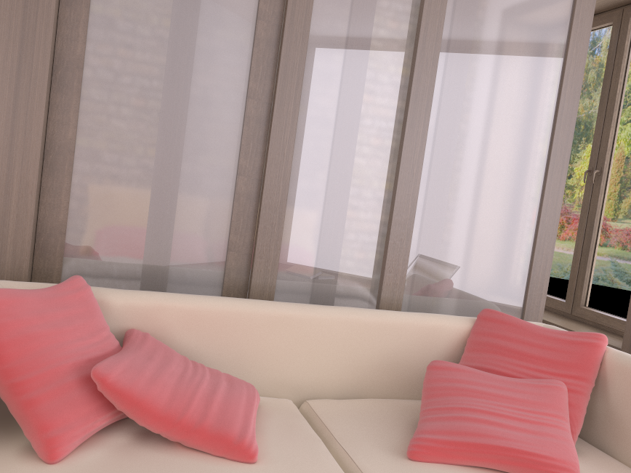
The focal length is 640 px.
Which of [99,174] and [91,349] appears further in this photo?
[99,174]

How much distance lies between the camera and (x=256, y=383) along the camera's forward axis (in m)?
2.28

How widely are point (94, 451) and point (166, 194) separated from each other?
109 centimetres

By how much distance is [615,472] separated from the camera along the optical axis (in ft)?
6.53

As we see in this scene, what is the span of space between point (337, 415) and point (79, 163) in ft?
4.24

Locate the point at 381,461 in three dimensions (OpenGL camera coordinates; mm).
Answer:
(188, -642, -1832)

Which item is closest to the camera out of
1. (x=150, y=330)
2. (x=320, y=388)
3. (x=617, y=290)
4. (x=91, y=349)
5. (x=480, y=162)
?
(x=91, y=349)

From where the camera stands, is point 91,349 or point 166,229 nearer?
point 91,349

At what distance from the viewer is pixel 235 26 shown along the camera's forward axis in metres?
2.47

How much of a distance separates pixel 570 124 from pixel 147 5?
1.82m

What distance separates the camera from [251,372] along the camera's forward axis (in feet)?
7.45

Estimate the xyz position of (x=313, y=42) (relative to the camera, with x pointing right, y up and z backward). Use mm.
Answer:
(-7, 756, -2516)

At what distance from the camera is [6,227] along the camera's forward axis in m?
2.20

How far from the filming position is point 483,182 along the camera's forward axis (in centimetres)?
274

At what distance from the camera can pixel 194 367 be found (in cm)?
201

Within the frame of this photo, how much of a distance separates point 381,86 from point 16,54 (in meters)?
1.34

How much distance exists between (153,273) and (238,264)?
0.33 m

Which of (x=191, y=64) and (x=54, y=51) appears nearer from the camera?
(x=54, y=51)

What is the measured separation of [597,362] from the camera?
224 centimetres

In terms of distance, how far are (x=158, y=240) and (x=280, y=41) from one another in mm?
918

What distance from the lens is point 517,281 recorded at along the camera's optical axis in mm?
2848

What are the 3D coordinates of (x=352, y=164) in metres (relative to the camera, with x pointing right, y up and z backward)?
(0.15, 0.29, -2.62)

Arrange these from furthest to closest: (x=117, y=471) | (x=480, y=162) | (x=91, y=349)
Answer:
(x=480, y=162)
(x=91, y=349)
(x=117, y=471)
